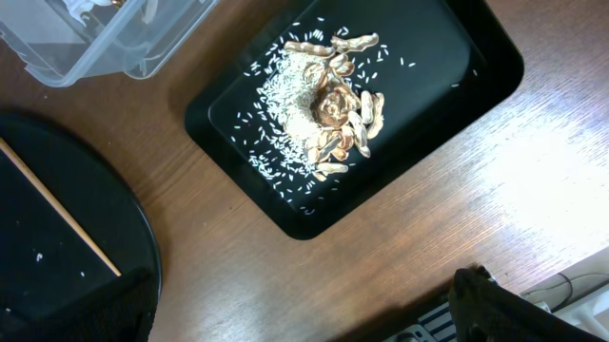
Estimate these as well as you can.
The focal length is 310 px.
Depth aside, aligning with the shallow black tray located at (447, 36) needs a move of one hundred thirty-five millimetres right and sixty-six millimetres up.
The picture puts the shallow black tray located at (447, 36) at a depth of two hundred eighty-seven millimetres.
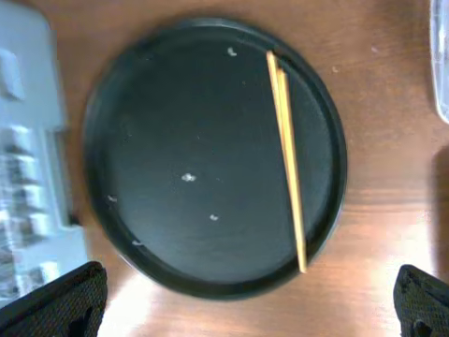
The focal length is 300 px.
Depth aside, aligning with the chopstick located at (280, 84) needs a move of thirty-five millimetres right and eleven millimetres up.
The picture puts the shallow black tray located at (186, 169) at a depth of four hundred sixteen millimetres.
